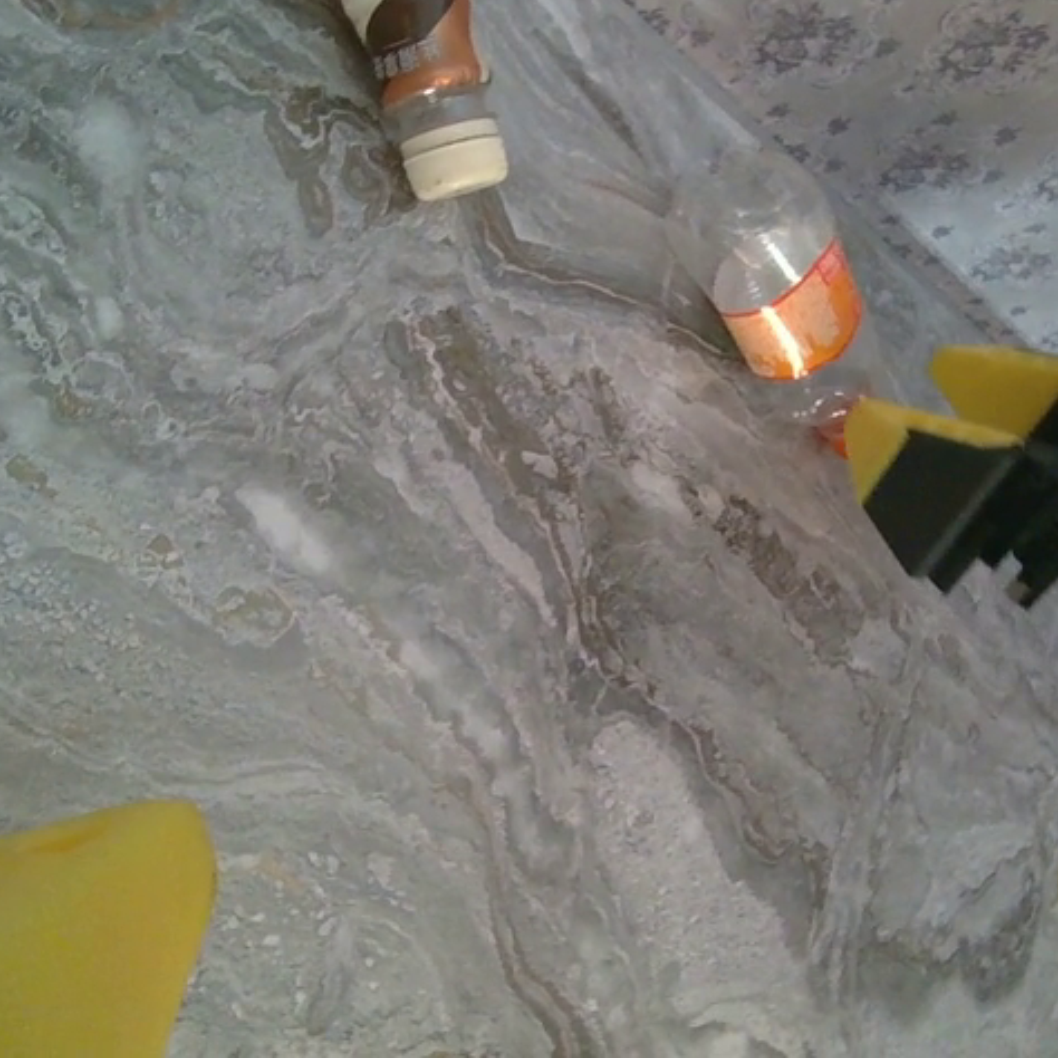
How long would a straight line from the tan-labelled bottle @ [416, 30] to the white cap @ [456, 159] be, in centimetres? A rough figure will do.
about 4 cm
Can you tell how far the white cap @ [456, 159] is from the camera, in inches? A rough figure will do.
about 11 in
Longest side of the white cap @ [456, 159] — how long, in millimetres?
about 32 mm
